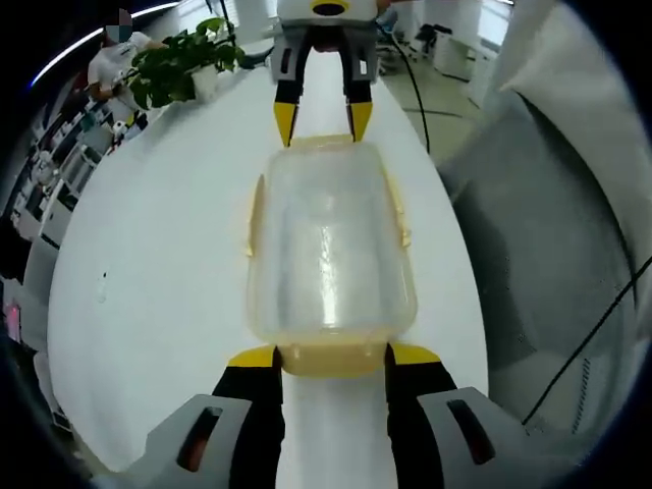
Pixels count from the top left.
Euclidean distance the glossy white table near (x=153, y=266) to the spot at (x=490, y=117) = 0.508 metres
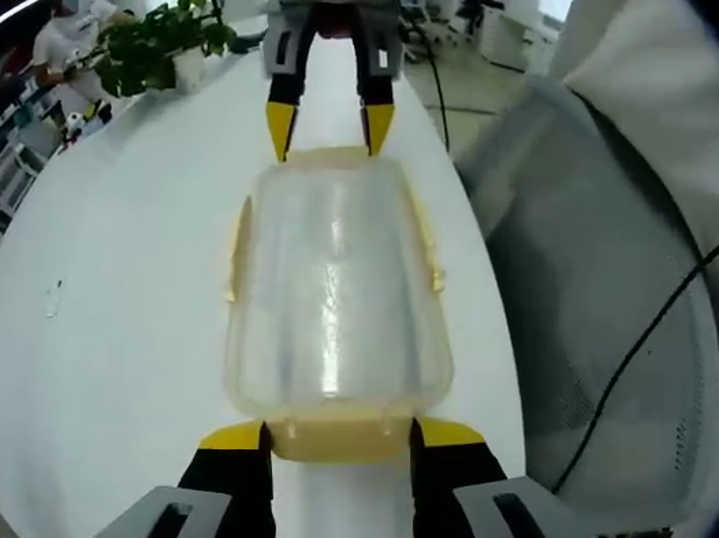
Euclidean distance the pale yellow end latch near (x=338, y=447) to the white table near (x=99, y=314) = 0.331 metres
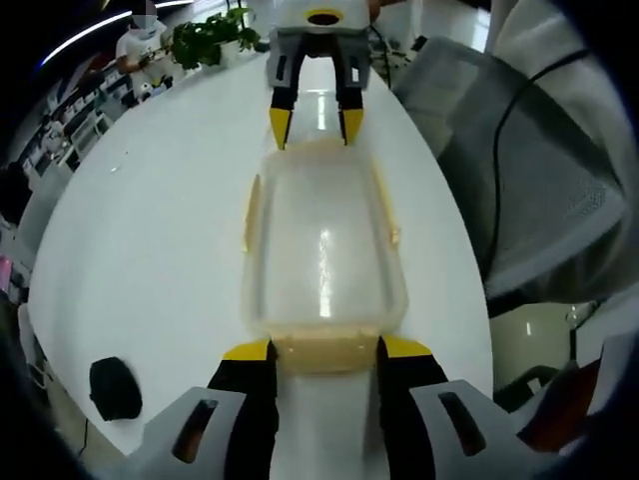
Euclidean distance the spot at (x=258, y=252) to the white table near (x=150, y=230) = 0.149 metres
